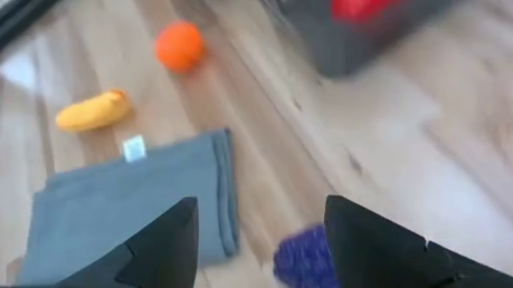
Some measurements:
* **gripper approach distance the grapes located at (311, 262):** 8.6cm
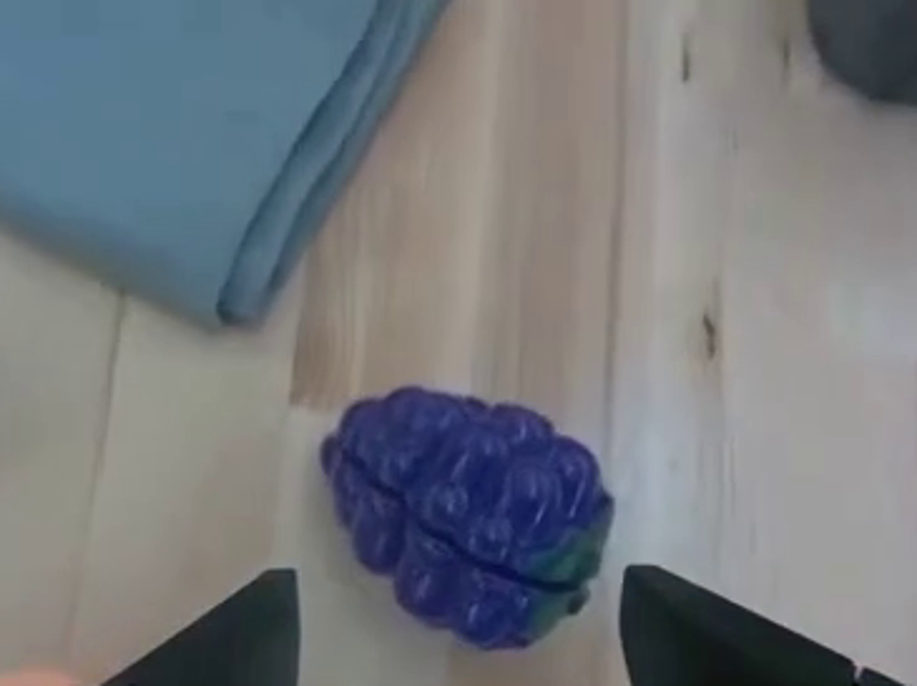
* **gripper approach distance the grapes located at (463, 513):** 4.1cm
